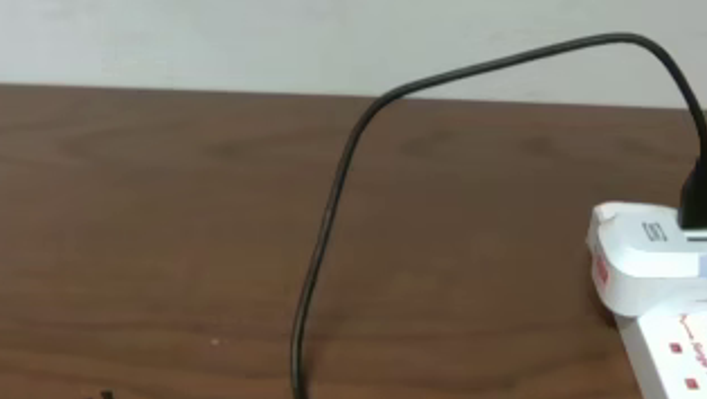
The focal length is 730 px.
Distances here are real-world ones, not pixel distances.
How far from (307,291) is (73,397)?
0.364 ft

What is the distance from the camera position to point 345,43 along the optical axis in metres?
0.600

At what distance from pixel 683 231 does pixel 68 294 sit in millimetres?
315

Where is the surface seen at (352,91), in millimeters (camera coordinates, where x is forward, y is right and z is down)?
(620, 2, -90)

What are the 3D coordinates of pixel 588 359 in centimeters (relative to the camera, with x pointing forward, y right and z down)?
(33.5, 11.2, 7.6)

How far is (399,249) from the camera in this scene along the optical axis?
1.382 feet

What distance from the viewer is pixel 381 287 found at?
39.0 cm

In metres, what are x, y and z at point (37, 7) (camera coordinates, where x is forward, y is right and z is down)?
(0.611, -0.243, -0.150)

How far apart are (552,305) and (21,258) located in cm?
29.0

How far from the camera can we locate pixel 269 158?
521 millimetres

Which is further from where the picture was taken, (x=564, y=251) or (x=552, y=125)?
(x=552, y=125)

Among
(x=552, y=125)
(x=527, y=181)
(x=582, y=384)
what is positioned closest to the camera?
(x=582, y=384)

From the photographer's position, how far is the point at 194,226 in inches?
17.62

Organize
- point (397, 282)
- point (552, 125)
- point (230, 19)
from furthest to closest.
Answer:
1. point (230, 19)
2. point (552, 125)
3. point (397, 282)

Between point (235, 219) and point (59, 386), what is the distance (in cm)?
14.7

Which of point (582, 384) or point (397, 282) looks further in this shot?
point (397, 282)

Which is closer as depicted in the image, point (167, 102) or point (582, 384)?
point (582, 384)

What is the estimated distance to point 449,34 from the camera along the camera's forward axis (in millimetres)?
586

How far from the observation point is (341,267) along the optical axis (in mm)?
408

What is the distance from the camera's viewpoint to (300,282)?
0.397 meters

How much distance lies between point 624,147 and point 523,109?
96mm

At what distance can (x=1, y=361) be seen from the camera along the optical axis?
35.4 cm

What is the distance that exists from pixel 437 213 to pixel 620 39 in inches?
9.00
